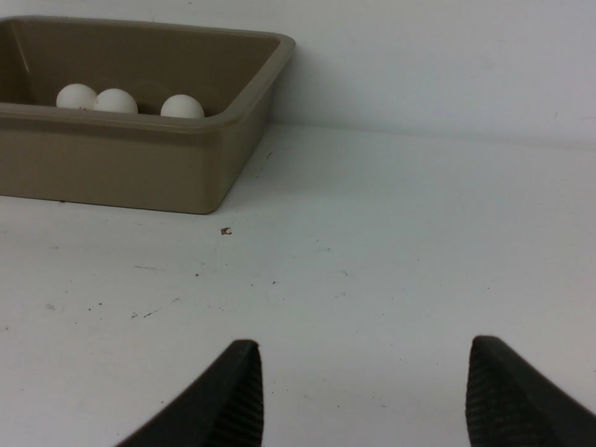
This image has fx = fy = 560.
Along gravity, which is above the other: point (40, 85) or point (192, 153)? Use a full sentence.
The one that's higher is point (192, 153).

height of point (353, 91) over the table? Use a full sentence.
Relative to the table, the height of point (353, 91) is 3.8 centimetres.

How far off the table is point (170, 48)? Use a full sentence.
Point (170, 48) is 7.6 centimetres above the table.

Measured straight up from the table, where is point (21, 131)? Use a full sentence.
Point (21, 131) is 7.2 centimetres above the table.

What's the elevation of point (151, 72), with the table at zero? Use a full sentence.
Point (151, 72) is 5.1 centimetres above the table.

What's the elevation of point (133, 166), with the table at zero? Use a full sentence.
Point (133, 166) is 4.9 centimetres above the table.

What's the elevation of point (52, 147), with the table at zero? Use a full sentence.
Point (52, 147) is 5.9 centimetres above the table.

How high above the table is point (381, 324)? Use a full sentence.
Point (381, 324) is 0.0 centimetres above the table.

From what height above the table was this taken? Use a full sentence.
The lens's height over the table is 24.5 centimetres.

